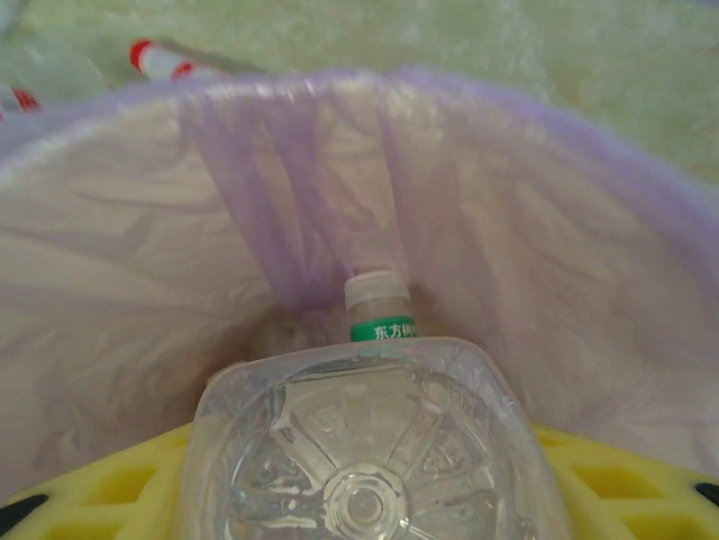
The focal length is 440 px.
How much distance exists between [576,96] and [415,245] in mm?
319

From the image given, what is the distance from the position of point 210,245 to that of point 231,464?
12.3 centimetres

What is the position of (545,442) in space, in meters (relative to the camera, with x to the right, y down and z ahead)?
(0.032, 0.030, 0.076)

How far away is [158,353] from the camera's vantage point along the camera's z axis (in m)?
0.24

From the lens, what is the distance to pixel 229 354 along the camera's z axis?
33.1cm

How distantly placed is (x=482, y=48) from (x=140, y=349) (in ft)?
1.31

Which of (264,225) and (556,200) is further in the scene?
(264,225)

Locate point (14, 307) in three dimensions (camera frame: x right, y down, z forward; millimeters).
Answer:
(-106, 11, 131)

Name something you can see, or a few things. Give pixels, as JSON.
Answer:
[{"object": "clear ribbed plastic bottle", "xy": [365, 439]}]

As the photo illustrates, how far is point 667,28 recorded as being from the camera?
1.381 feet

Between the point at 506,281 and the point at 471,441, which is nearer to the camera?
the point at 471,441

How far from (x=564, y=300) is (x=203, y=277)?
0.16m

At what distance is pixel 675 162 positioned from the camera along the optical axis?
402 millimetres

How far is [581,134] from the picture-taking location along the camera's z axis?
0.311 ft

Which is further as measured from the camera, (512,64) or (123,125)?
(512,64)

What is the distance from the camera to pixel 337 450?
7.5 centimetres

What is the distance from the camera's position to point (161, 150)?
4.43 inches

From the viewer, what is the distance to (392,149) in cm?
12.2
